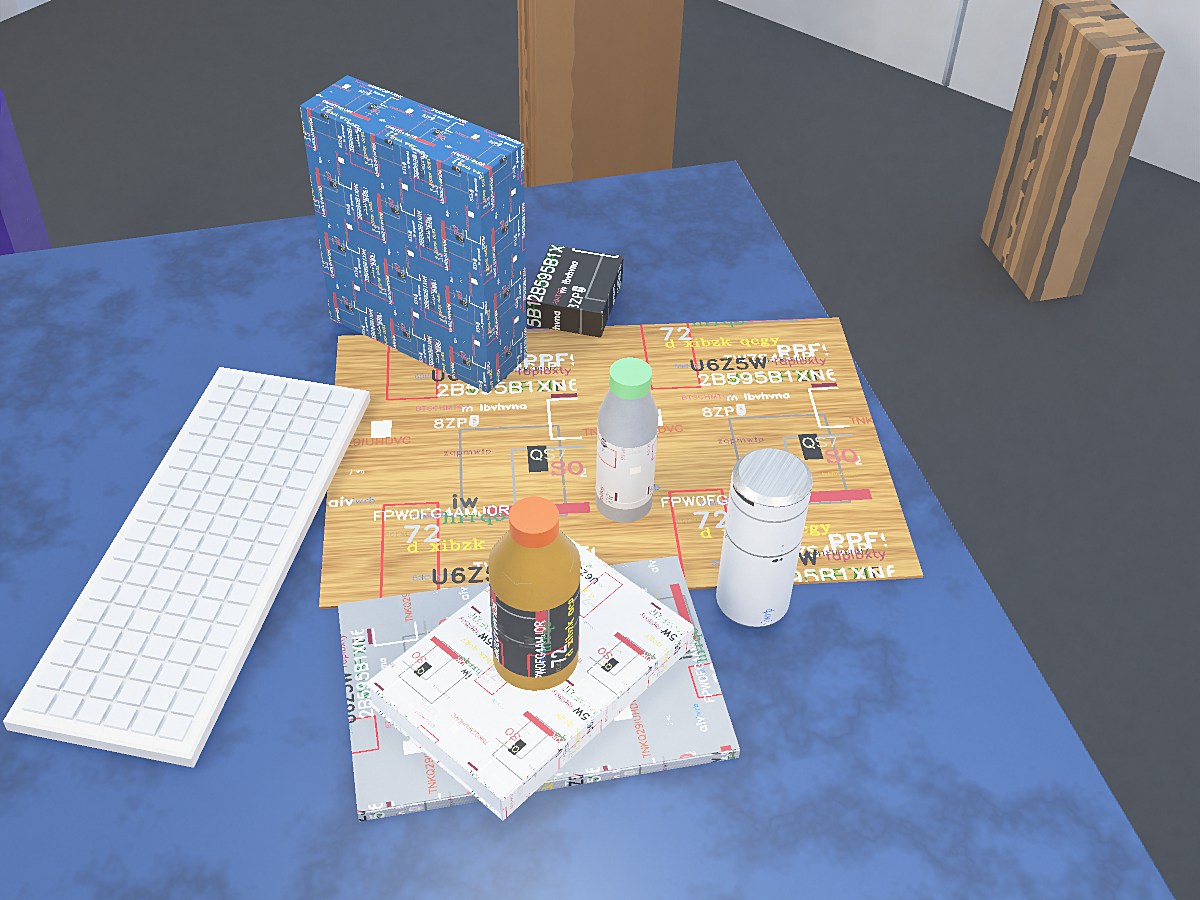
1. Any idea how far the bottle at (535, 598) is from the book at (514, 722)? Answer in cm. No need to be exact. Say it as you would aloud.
Ten centimetres
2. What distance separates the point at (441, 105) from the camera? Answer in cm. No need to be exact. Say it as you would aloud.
Three hundred twenty centimetres
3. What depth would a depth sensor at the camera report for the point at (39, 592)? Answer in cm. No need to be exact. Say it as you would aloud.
One hundred centimetres
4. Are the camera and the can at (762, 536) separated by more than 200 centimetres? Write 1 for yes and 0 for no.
0
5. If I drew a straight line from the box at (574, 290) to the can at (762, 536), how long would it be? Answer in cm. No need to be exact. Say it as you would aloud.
Thirty-eight centimetres
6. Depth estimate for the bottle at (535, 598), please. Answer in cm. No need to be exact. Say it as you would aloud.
Eighty-four centimetres
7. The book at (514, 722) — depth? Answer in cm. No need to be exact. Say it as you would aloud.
Eighty-nine centimetres
